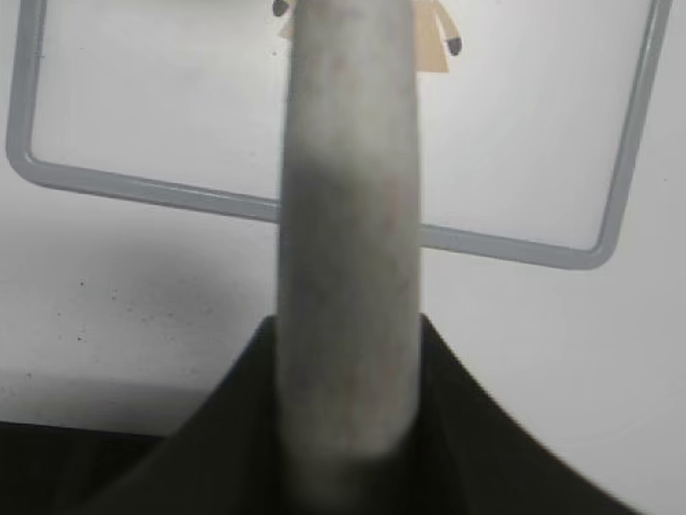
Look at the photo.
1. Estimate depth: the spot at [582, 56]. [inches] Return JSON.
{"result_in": 9.7}
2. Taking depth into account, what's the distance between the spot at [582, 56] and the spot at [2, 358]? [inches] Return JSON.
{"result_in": 9.4}
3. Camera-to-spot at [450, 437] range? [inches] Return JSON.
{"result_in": 3.2}
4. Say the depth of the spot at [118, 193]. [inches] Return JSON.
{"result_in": 9.3}
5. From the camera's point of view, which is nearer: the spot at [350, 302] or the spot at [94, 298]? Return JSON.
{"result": "spot at [350, 302]"}
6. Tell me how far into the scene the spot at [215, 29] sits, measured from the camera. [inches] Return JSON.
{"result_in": 9.1}
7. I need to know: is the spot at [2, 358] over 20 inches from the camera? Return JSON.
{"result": false}
